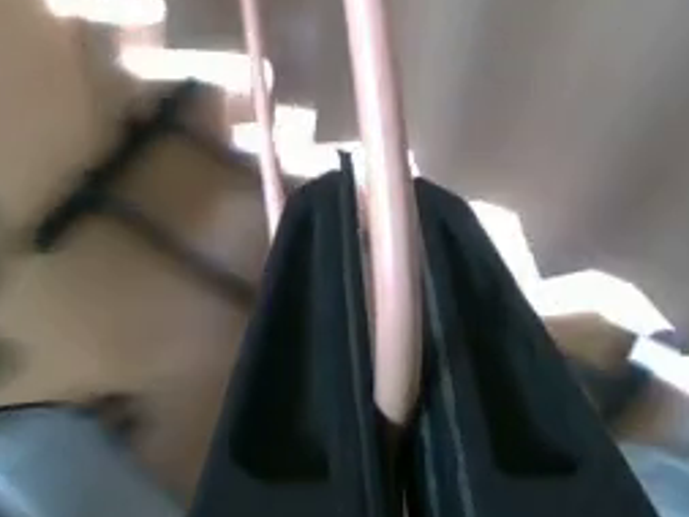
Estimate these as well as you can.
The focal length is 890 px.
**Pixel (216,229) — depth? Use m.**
1.163

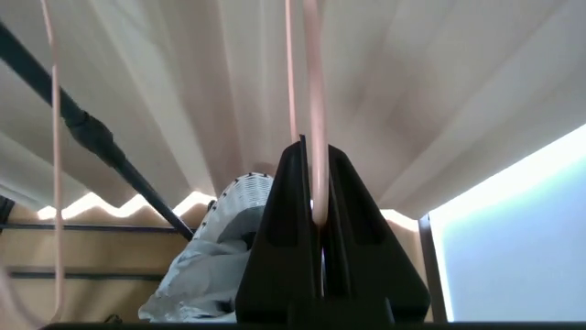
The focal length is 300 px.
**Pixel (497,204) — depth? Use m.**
0.791

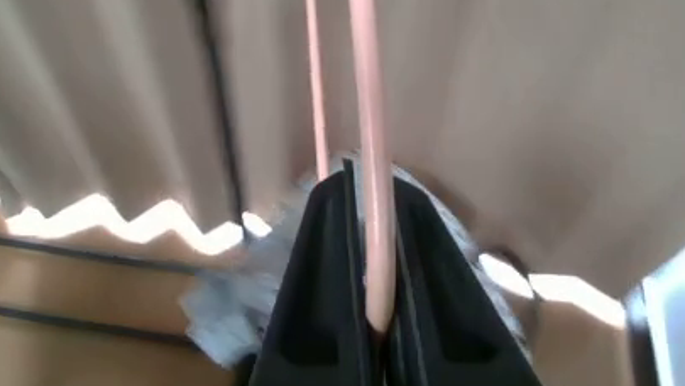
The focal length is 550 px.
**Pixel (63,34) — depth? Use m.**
0.769

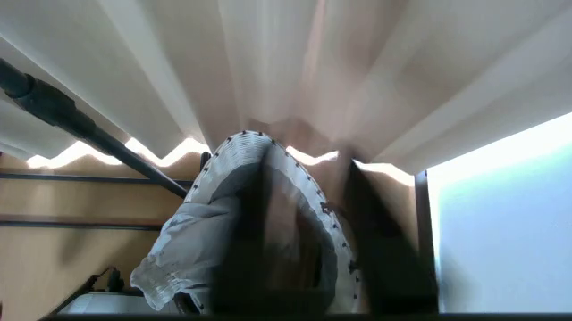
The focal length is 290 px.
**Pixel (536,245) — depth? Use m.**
0.645

